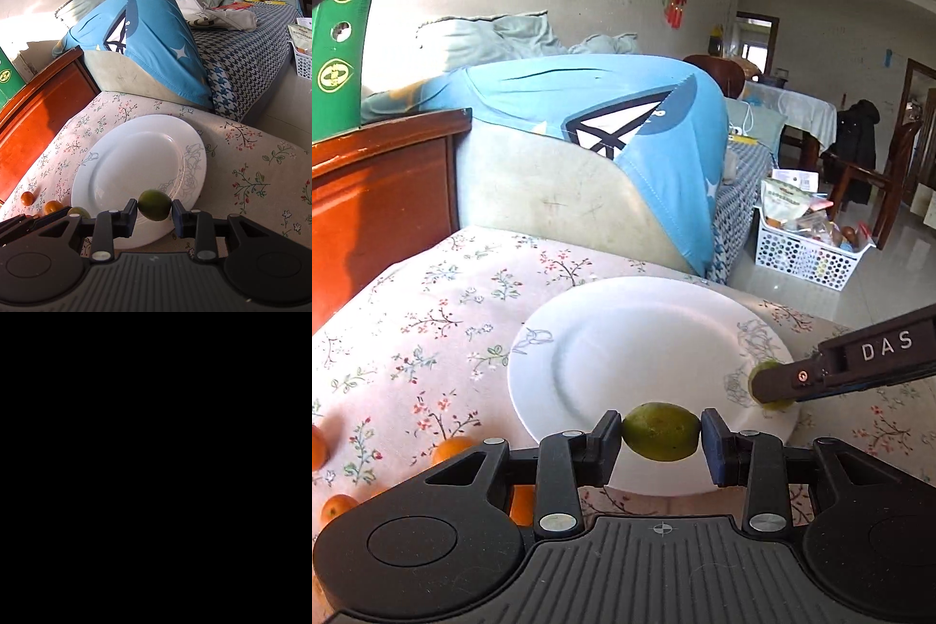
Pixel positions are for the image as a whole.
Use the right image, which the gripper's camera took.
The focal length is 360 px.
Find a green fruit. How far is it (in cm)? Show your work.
Position in the image: (662, 431)
Endpoints: (660, 462), (663, 402)
Size in the image = sqrt((663 - 660)^2 + (462 - 402)^2) = 60 px
Real size: about 2.3 cm
Distance from the camera = focal length * real size / size in the image = 360 * 2.3 / 60 = 13.8 cm
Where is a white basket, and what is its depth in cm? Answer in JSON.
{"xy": [808, 250], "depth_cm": 111.7}
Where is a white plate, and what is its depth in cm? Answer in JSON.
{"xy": [616, 346], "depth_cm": 26.4}
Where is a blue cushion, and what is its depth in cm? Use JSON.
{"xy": [616, 125], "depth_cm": 29.7}
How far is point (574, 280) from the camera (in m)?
0.330
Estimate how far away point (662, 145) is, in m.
0.298
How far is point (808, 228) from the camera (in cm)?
106.5
